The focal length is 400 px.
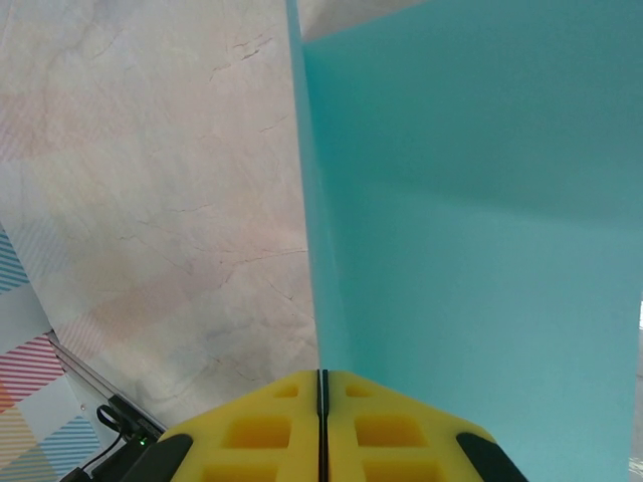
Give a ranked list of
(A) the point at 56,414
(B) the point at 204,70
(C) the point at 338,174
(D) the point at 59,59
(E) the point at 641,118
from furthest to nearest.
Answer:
(A) the point at 56,414 > (D) the point at 59,59 > (B) the point at 204,70 > (C) the point at 338,174 > (E) the point at 641,118

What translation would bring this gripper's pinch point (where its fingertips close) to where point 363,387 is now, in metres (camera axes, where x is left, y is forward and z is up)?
(-0.008, -0.013, 0.006)

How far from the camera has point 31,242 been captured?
457 millimetres

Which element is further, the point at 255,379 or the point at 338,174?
the point at 255,379

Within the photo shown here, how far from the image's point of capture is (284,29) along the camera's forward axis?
13.2cm

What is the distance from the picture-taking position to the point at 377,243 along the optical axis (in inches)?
5.56

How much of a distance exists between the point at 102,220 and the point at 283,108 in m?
0.21

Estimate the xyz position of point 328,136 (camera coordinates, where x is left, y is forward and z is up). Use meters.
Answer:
(-0.004, 0.137, 0.037)

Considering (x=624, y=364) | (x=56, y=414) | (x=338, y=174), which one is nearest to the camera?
(x=624, y=364)

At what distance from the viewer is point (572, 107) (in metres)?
0.09

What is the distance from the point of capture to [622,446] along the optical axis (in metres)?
0.12

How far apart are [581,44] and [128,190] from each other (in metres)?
0.24

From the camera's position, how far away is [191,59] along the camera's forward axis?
0.17m

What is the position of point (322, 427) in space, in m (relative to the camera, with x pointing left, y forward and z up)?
(-0.001, 0.068, -0.032)

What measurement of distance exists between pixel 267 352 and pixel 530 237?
159mm

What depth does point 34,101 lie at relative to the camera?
28.7cm

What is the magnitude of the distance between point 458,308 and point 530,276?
2.6 centimetres

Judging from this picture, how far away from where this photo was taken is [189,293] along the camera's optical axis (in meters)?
0.26

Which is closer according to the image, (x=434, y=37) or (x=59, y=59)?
(x=434, y=37)

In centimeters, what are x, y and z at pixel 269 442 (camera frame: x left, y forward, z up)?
(0.9, 7.2, -3.7)

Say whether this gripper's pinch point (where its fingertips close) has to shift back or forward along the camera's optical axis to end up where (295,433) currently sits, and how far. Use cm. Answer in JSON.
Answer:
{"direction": "back", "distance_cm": 2.9}

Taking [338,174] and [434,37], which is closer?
[434,37]

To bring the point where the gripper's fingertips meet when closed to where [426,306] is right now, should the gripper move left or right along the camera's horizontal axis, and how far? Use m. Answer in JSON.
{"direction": "right", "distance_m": 0.037}

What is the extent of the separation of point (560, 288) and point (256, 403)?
8.8cm

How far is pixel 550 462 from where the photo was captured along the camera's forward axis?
133 millimetres

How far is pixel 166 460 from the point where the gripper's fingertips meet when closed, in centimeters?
4.3

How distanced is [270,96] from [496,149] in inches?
3.30
